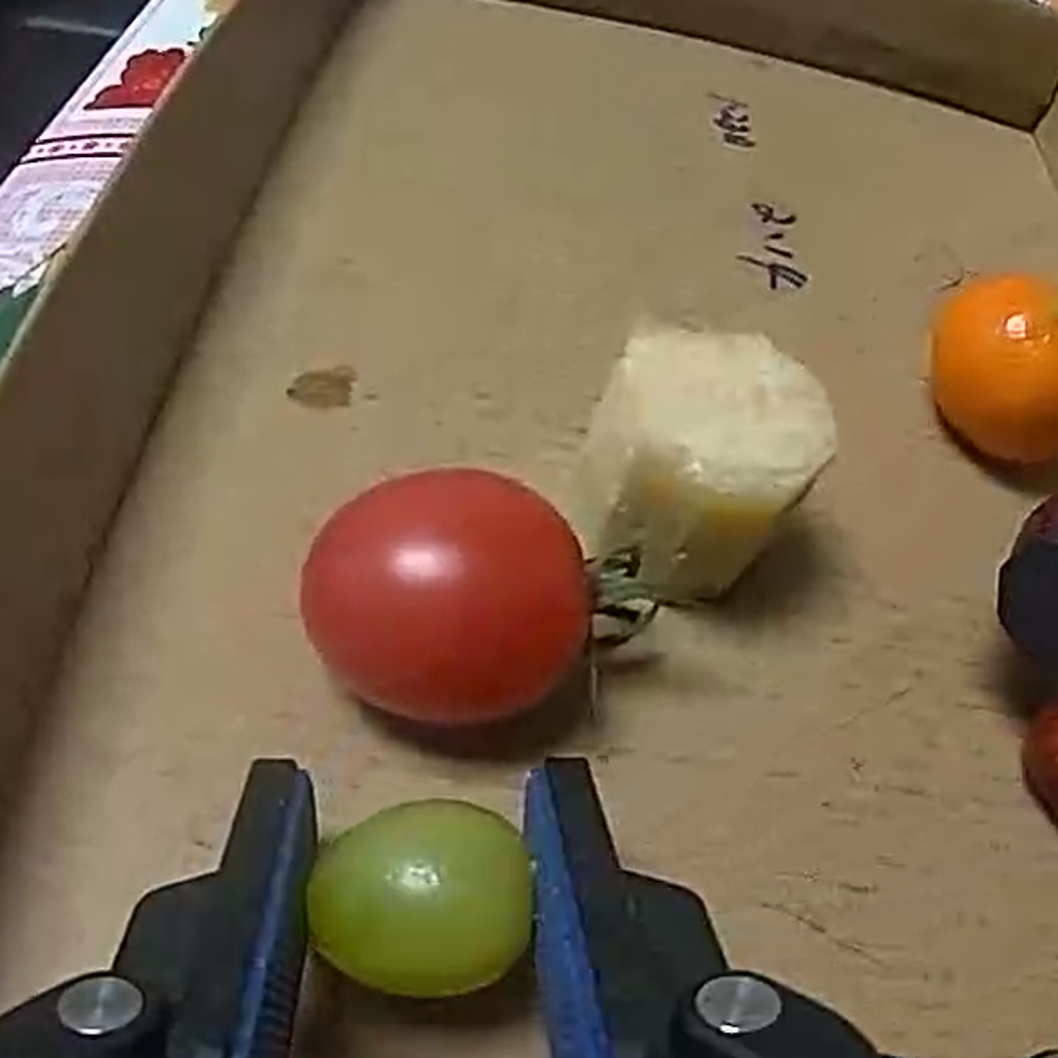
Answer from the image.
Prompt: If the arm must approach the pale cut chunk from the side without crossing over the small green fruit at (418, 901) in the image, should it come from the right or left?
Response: right

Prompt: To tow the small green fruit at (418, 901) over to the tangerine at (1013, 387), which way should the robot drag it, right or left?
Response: right

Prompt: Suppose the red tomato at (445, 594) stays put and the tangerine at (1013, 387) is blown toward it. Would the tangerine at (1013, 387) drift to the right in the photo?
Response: no

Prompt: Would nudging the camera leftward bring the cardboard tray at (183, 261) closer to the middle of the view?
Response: yes

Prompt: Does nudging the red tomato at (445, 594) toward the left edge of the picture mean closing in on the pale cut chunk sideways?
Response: no

